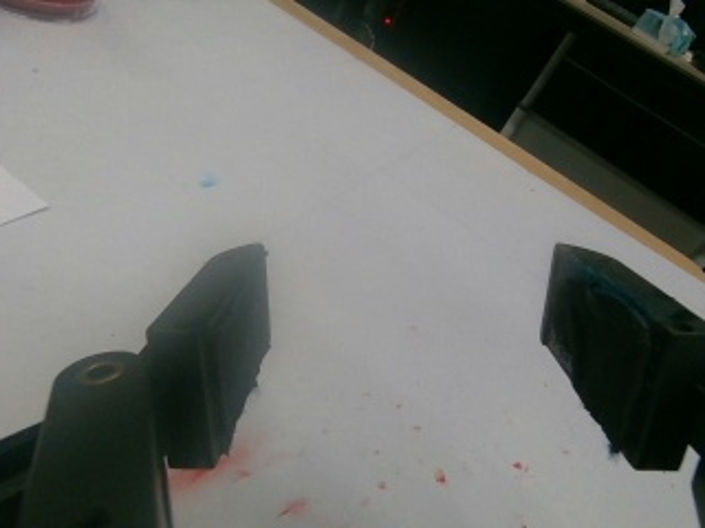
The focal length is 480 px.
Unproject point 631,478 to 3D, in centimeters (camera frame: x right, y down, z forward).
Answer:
(13.0, 10.0, 21.7)

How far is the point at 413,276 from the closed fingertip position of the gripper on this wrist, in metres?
0.15

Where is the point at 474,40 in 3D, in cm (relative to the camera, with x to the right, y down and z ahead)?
(45.2, -82.5, 174.4)

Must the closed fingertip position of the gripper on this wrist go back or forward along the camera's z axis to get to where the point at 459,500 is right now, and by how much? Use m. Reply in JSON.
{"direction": "forward", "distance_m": 0.066}

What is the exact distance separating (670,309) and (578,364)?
2.0cm

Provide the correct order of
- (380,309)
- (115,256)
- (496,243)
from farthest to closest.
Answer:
(496,243) > (380,309) > (115,256)

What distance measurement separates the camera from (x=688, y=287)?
390 mm

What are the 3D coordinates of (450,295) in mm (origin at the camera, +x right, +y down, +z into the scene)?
(54, 18, 262)

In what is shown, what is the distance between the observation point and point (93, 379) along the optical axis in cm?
6.5

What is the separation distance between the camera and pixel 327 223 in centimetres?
26.7

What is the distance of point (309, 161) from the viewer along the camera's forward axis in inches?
12.01

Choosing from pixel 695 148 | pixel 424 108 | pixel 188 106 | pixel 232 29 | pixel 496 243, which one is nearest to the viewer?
pixel 188 106

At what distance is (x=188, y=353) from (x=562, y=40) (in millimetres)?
1755

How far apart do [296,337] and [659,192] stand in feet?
5.78

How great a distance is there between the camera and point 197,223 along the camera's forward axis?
23.1 cm

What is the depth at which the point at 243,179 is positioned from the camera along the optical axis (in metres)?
0.27

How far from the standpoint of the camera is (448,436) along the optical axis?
19.6cm

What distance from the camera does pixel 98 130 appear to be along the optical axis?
0.25 meters

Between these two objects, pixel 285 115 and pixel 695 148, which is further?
pixel 695 148

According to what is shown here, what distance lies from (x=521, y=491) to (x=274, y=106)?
280 millimetres

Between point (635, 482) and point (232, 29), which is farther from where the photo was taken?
point (232, 29)

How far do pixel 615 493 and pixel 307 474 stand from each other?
14.3cm

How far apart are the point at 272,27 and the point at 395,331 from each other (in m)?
0.34

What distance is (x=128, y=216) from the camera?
0.715 ft

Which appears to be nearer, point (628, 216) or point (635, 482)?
point (635, 482)

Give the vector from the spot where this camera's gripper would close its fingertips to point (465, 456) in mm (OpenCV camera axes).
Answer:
(33, 72, 81)

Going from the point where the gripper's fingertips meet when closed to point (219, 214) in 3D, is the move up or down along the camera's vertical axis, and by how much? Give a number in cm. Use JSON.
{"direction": "up", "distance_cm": 3.1}
